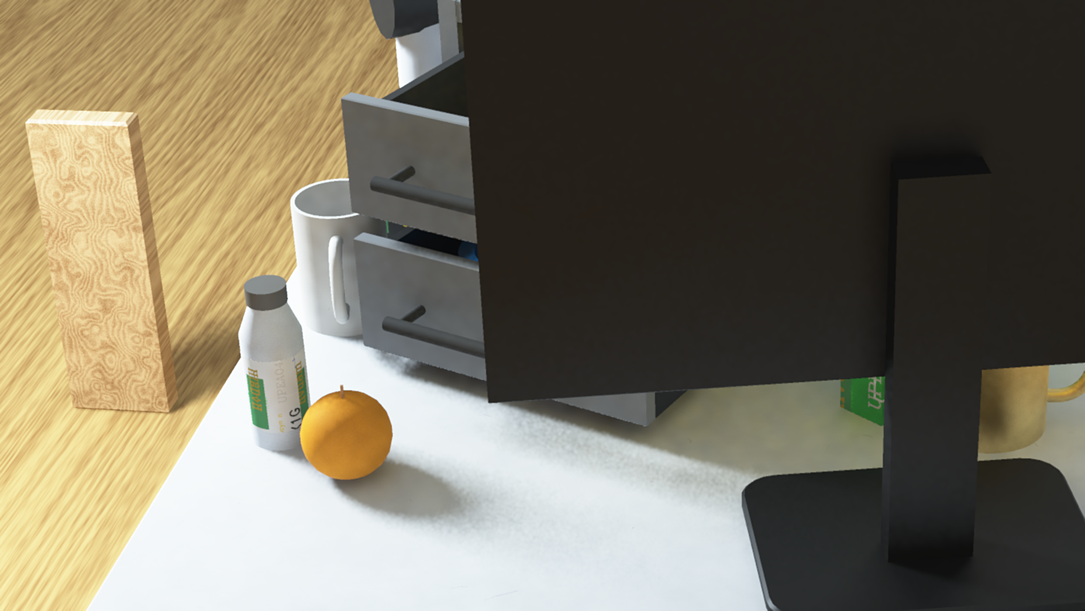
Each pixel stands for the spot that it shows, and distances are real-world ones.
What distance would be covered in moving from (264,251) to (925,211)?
7.878ft

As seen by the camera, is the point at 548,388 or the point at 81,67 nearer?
the point at 548,388

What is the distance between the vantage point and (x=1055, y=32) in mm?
1313

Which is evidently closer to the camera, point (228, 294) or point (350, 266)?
point (350, 266)

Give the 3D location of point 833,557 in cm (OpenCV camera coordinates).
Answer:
(18.8, 16.2, 145.7)

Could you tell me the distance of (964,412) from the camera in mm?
1399

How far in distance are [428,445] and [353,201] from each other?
0.626 feet

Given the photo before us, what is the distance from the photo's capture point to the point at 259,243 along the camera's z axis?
3.664 m

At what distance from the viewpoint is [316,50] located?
14.489 ft

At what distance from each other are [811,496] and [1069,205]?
28.0 centimetres

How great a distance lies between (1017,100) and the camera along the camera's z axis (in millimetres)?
1332

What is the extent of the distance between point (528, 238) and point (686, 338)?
121 millimetres

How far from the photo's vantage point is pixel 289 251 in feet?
11.920

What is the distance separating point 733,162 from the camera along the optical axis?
4.399 ft

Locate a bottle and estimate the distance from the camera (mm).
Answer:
(273, 364), 1593 mm

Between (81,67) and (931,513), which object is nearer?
(931,513)

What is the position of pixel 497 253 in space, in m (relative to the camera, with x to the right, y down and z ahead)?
(-0.027, -0.031, 1.361)

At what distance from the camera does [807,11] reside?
4.262ft
